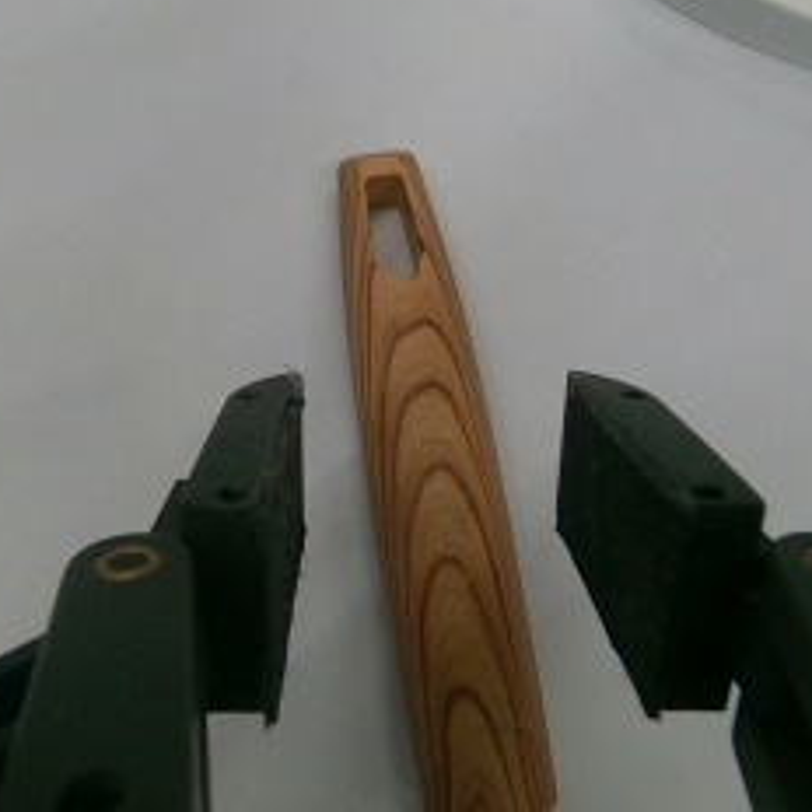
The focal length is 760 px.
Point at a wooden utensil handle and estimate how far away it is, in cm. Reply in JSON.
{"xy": [453, 589], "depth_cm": 11.9}
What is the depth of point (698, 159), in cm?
15.6
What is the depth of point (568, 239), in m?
0.152
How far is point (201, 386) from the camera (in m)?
0.145
